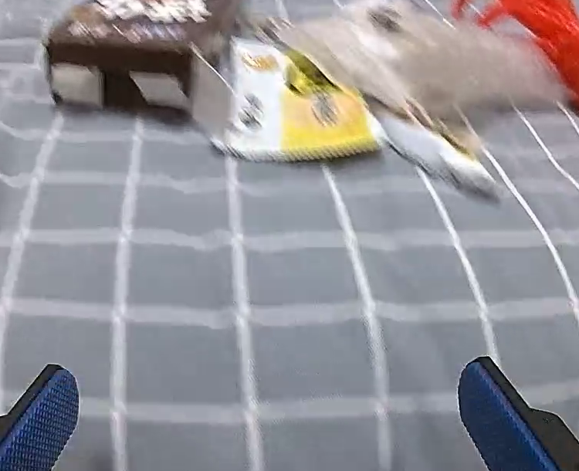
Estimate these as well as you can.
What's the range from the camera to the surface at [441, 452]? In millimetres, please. about 165 millimetres
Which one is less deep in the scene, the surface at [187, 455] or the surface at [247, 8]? the surface at [187, 455]
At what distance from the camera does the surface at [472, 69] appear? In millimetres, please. about 265 millimetres
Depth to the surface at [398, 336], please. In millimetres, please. about 179 millimetres
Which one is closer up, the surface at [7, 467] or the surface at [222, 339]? the surface at [7, 467]
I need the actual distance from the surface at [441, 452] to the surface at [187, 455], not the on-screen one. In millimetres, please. about 97 millimetres
